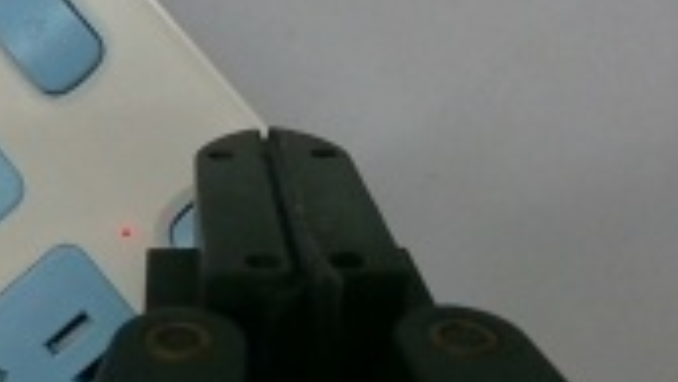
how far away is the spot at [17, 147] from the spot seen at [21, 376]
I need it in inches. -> 1.3 in
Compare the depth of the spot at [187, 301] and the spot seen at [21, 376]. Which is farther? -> the spot seen at [21, 376]
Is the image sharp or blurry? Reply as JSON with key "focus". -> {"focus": "blurry"}
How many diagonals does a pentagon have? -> A pentagon has five diagonals.
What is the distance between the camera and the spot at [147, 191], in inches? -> 4.7 in
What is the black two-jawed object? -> a robot gripper
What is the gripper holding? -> nothing, its jaws are closed
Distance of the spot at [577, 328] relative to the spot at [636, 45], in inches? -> 1.9 in
